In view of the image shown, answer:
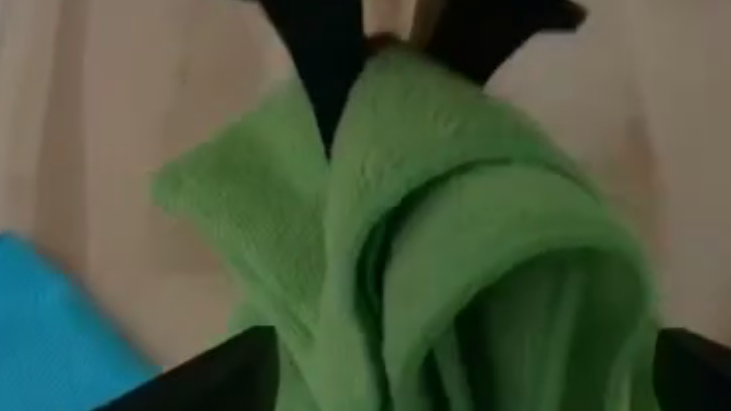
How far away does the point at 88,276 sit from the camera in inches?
9.46

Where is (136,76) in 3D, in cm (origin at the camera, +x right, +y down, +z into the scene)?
(-9.1, -5.1, 27.0)

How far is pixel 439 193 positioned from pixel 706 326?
0.139 meters

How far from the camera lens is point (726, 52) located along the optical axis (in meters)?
0.227

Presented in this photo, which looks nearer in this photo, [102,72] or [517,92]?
[517,92]

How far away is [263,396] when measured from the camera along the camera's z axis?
0.327 feet

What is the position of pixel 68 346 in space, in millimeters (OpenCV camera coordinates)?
(-101, 49, 226)

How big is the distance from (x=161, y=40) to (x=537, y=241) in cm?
22.6

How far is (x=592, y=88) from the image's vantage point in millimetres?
231

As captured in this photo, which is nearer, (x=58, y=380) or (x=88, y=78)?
(x=58, y=380)

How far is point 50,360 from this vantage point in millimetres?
225

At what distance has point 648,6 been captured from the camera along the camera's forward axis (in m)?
0.240

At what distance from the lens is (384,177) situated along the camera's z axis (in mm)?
105

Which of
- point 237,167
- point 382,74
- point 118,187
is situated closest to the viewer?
point 382,74

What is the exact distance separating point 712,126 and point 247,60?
0.176m

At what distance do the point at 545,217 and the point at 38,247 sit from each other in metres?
0.216

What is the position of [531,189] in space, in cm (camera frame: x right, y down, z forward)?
(2.5, -0.2, 9.5)

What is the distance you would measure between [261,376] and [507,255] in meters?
0.041

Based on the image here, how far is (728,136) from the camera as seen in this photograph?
0.215 meters

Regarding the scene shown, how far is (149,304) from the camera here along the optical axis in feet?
0.760

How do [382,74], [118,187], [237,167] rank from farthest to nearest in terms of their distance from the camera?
[118,187], [237,167], [382,74]
